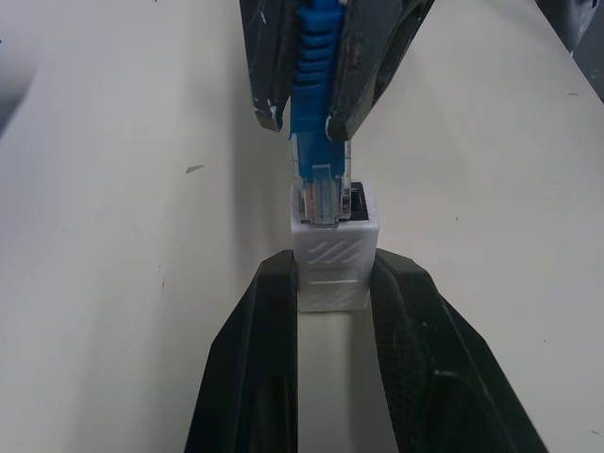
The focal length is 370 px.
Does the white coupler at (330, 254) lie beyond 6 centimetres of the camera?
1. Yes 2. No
1.
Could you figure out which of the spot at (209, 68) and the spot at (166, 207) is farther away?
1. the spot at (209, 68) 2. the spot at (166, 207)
1.
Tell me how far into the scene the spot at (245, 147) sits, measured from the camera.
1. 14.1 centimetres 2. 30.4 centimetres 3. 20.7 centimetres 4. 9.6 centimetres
1.
